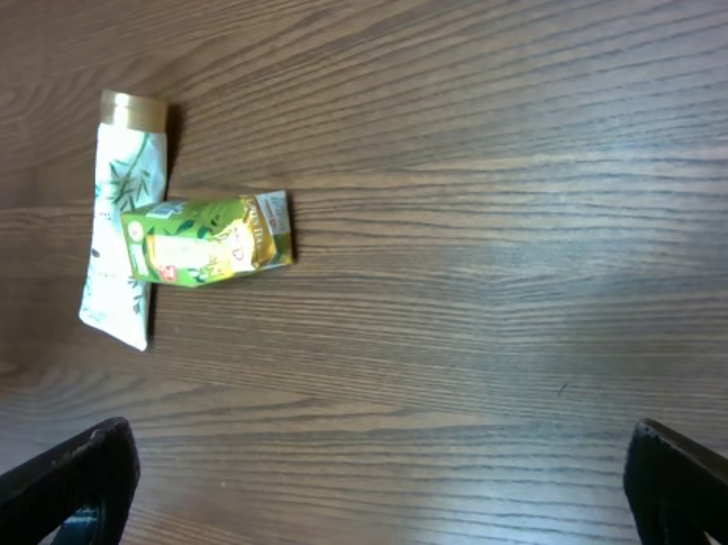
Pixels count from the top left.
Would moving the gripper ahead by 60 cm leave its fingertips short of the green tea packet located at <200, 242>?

Nope.

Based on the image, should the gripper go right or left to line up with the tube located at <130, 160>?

Left.

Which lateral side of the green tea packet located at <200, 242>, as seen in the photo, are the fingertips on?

Right.

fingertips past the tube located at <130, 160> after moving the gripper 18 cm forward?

Nope.

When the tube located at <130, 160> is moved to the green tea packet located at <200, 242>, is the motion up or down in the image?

Down.

